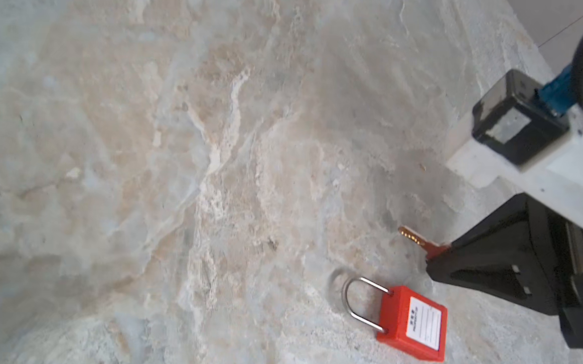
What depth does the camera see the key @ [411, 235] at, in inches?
11.5 in
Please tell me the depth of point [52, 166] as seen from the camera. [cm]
18.0 cm
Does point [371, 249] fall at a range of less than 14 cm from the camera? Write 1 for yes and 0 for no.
0
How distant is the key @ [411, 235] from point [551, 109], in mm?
143 mm
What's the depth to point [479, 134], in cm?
18.4 cm
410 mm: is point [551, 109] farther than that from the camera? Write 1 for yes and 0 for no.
0
